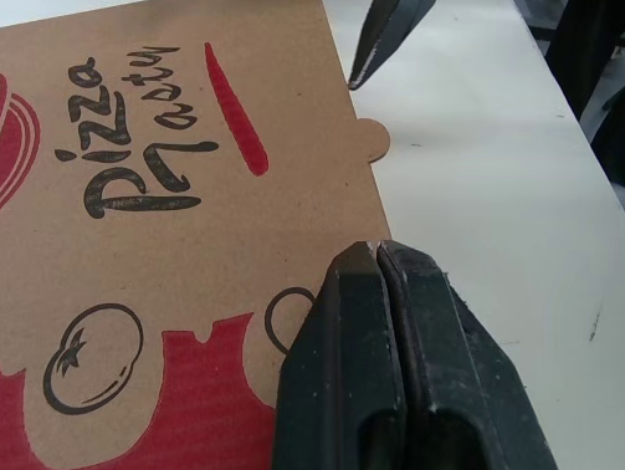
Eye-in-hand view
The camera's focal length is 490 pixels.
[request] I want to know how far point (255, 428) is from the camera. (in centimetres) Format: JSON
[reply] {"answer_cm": 9.4}
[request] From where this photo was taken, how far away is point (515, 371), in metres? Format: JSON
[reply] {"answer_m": 0.064}
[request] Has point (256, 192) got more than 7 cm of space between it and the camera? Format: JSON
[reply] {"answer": true}
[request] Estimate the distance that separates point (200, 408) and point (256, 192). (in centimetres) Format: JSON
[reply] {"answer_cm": 5.2}
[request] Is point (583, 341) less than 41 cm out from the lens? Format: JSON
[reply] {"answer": true}
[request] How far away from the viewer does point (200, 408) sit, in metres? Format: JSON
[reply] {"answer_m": 0.097}
